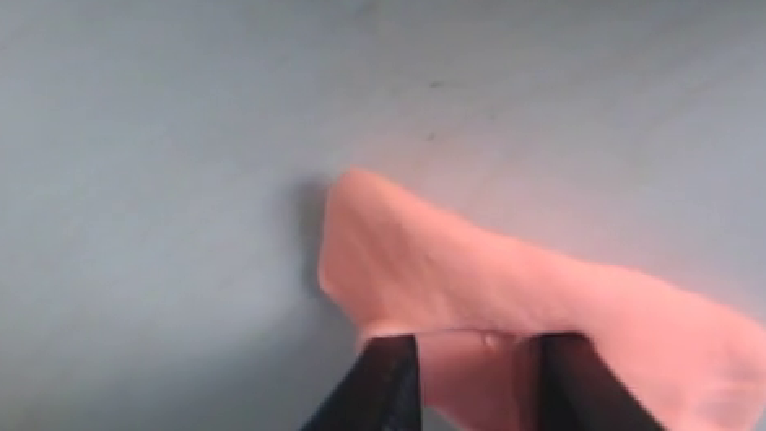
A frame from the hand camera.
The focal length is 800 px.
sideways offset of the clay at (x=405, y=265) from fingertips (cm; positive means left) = 1.1
